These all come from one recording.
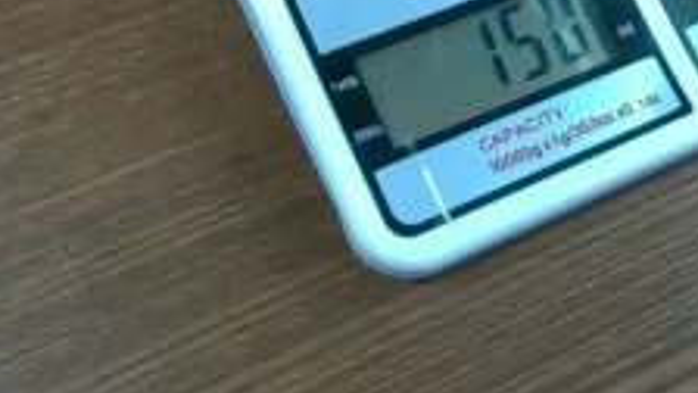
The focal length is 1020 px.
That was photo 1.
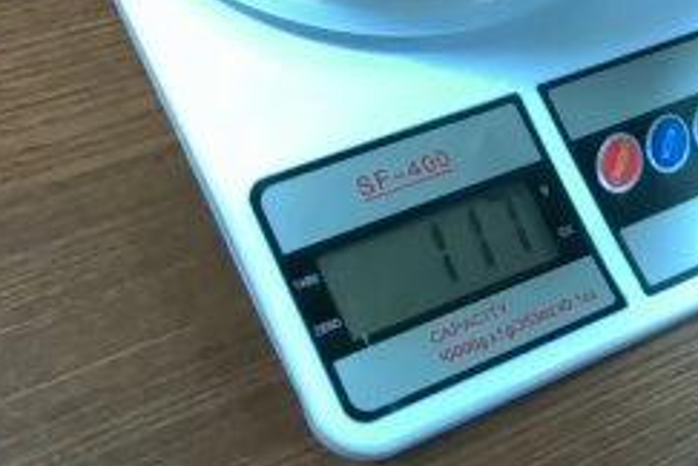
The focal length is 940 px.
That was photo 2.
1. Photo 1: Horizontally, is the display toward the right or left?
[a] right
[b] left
a
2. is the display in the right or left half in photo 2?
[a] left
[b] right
b
